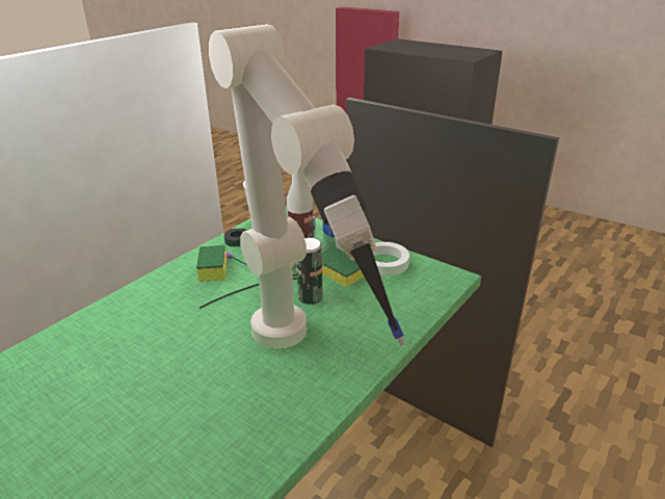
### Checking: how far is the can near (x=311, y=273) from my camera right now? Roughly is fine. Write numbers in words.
four feet

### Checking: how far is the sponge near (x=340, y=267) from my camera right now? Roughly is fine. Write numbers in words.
four feet

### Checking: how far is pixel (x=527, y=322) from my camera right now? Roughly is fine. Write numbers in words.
eight feet

